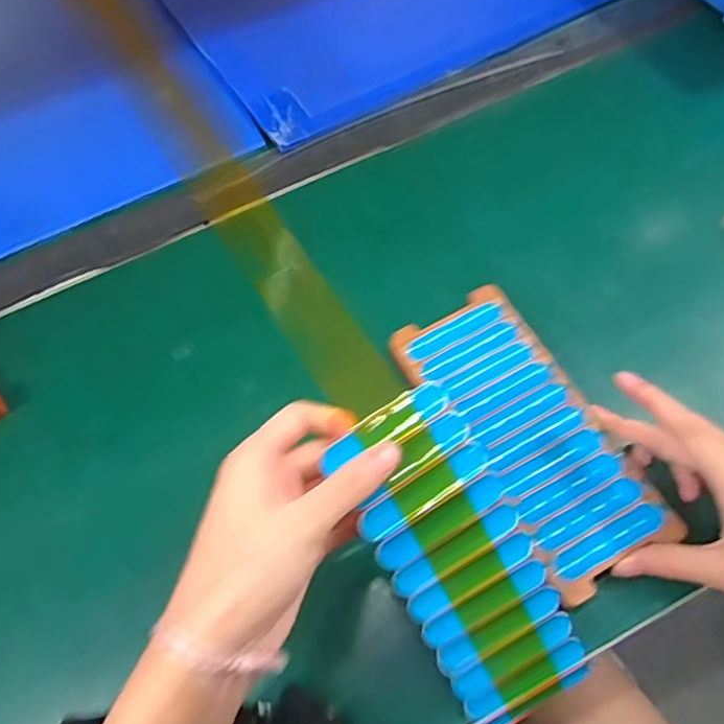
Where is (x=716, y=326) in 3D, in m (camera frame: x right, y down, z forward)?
(0.227, -0.023, 0.393)

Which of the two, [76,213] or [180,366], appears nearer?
[180,366]

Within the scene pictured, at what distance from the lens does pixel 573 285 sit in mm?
408

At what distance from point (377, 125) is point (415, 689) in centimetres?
38.0

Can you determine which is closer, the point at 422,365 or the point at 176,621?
the point at 176,621

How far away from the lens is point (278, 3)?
1.841 feet

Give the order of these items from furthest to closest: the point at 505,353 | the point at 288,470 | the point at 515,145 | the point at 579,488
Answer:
the point at 515,145
the point at 505,353
the point at 579,488
the point at 288,470

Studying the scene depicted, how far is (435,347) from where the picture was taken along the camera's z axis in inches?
14.36

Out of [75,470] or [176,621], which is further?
[75,470]

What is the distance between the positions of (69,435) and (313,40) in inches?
15.01

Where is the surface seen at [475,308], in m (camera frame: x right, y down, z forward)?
(0.069, -0.032, 0.373)

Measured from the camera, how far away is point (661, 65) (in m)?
0.477

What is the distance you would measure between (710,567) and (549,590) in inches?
2.95

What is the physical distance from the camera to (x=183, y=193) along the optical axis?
0.456 meters

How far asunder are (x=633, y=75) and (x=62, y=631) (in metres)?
0.535

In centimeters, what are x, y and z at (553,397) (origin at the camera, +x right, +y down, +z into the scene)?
(10.7, 2.0, 34.4)

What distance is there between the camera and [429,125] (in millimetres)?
464

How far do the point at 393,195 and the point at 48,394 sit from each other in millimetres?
263

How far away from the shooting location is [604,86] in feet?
1.536

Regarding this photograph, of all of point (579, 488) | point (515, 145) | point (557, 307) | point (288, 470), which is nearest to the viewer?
point (288, 470)

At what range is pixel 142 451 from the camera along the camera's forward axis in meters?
0.375

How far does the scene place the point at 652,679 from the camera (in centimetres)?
100.7

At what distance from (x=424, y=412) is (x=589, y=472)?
0.388 feet
